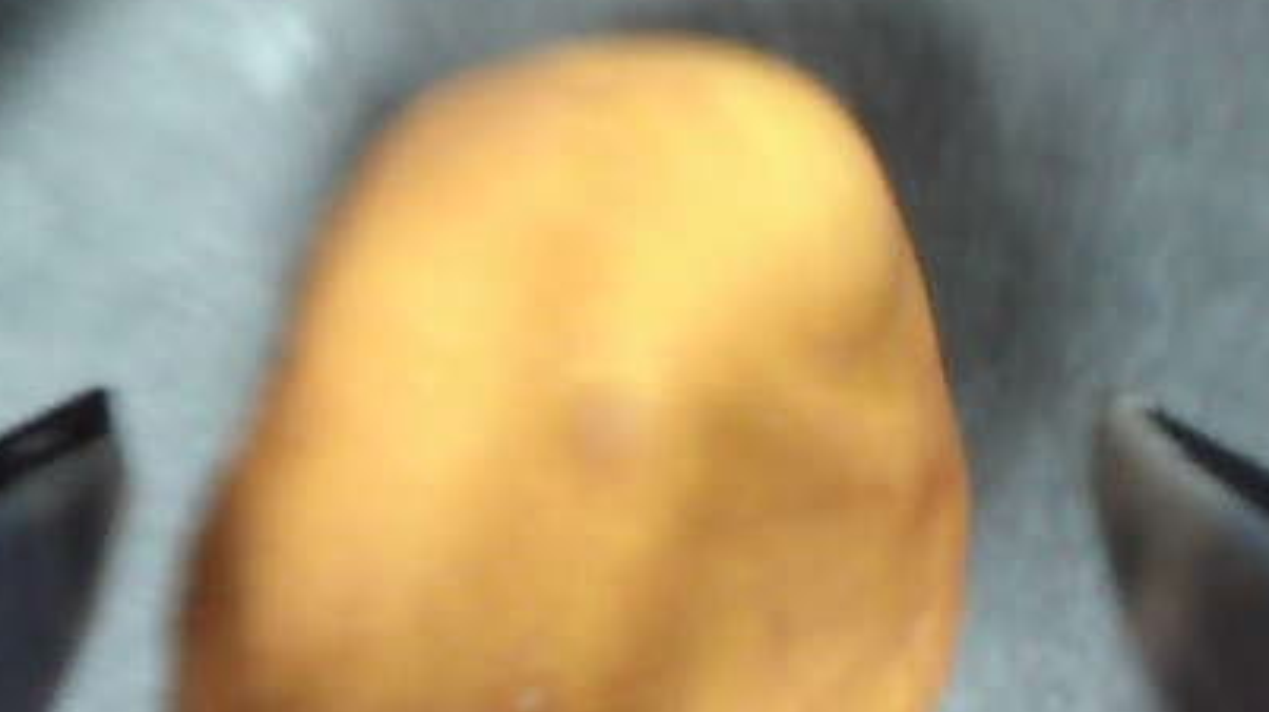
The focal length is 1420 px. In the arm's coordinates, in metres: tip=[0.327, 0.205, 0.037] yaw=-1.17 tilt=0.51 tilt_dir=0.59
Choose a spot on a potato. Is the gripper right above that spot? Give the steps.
Potato: at (590, 469)
Where the gripper would land: (609, 425)
Error right in the image ≈ 0.002 m
Error up in the image ≈ -0.001 m
Image right, in the arm's axes = (cos(yaw), sin(yaw)) = (cos(-1.17), sin(-1.17)) = (0.390, -0.921)
Image up, in the arm's axes = (-sin(yaw), cos(yaw)) = (0.921, 0.390)
Move = error right × image right + error up × image up = 0.002 × (0.390, -0.921) + (-0.001) × (0.921, 0.390) = (0.000, -0.002) m
Target = tip + move = (0.327, 0.205) + (0.000, -0.002) = (0.327, 0.203) m
Distance to move = √(0.000² + (-0.002)²) = 0.002 m
Lined up (within 0.02 m)? 0.002 < 0.02, so yes
